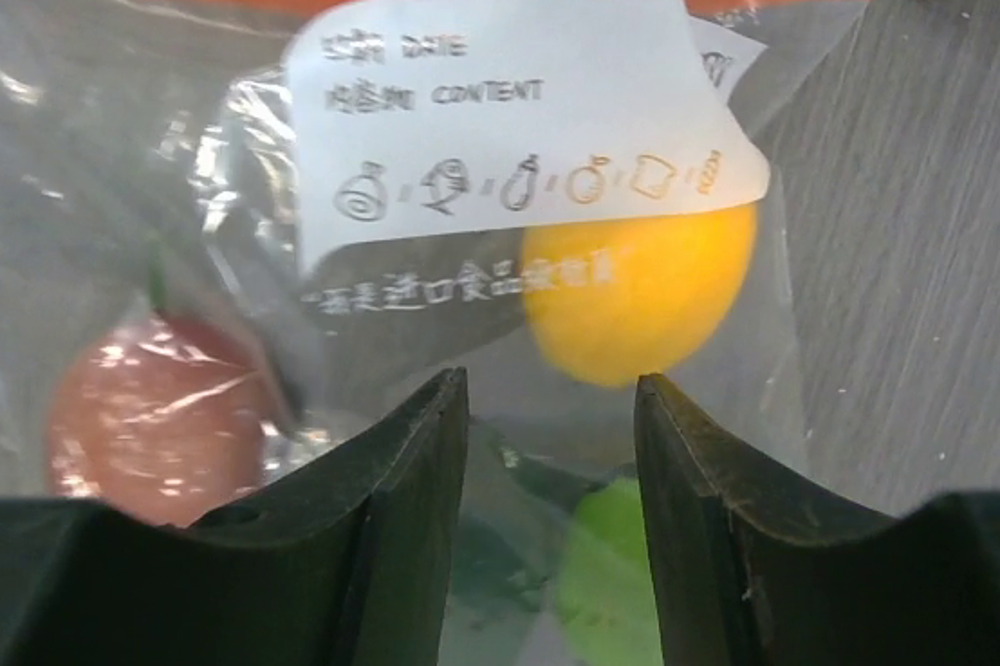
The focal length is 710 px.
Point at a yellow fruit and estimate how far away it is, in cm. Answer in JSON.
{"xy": [666, 275], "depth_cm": 18.8}
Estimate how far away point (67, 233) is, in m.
0.211
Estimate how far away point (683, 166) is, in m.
0.179
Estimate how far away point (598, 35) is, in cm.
16.3
